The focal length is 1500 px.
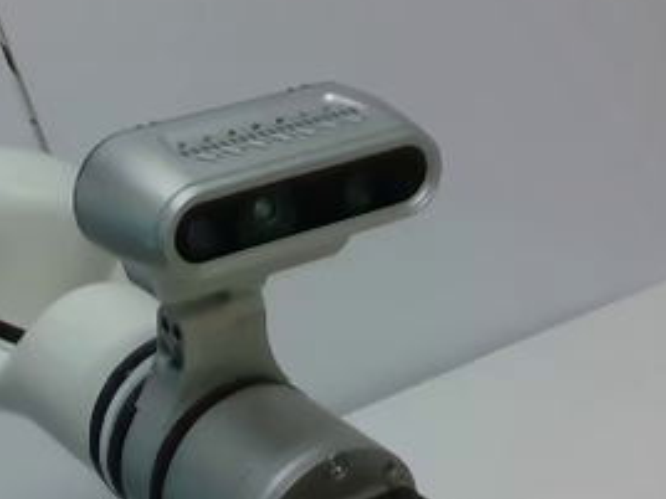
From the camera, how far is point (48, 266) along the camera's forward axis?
21.43 inches

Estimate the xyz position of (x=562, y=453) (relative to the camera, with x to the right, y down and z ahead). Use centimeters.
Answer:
(11.1, 9.9, 74.5)

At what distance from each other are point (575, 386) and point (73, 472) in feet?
0.97

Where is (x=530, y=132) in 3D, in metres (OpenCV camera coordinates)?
(0.120, -0.071, 0.944)

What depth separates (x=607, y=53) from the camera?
952 millimetres

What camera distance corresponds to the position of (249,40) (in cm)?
88.6

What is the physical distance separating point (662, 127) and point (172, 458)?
60.7 centimetres

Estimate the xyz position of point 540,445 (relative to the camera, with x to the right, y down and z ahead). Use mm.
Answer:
(103, 99, 767)

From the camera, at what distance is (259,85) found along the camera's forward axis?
892mm

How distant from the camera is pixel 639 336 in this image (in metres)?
0.90

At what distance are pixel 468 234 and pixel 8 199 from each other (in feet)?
1.47

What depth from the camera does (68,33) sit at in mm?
855

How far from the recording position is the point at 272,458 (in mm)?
403

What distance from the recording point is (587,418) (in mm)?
782

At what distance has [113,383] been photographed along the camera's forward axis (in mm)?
472
